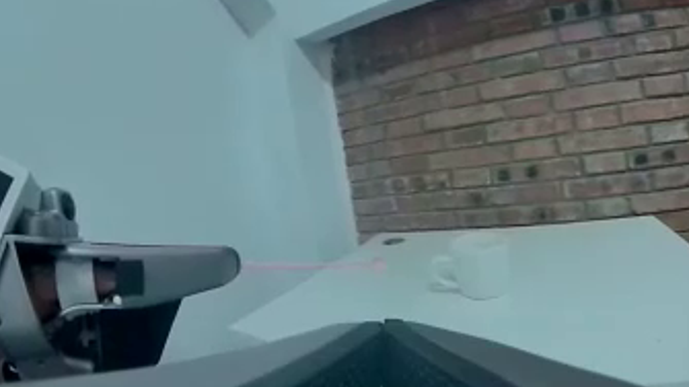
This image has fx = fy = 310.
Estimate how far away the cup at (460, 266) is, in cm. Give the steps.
Real size ≈ 12.8 cm
Opposite edges: (432, 266), (509, 266)
Size in pixels = 509 − 432 = 77 px
Distance from the camera = focal length × real size ÷ size in pixels = 310 × 12.8 ÷ 77 = 51.5 cm
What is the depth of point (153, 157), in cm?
65.6
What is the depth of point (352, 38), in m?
1.006
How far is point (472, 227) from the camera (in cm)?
90.3
